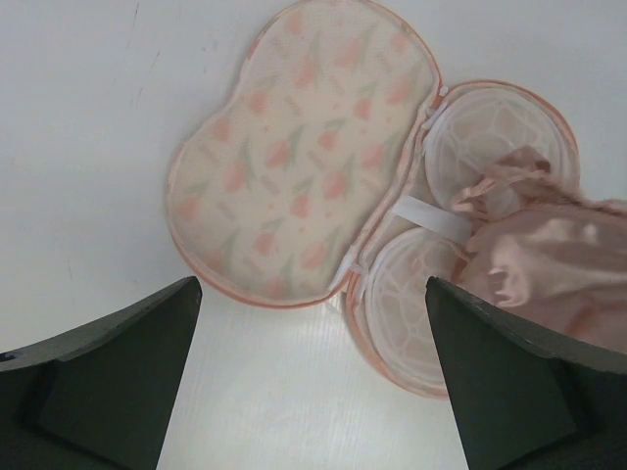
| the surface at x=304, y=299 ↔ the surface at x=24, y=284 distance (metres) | 0.245 |
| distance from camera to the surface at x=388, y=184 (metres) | 0.384 |
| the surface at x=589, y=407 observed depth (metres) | 0.060 |
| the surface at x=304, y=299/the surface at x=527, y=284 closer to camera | surface at x=527, y=284 |
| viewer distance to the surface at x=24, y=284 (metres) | 0.329 |
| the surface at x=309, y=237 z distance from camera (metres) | 0.369 |
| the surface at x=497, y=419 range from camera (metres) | 0.092 |
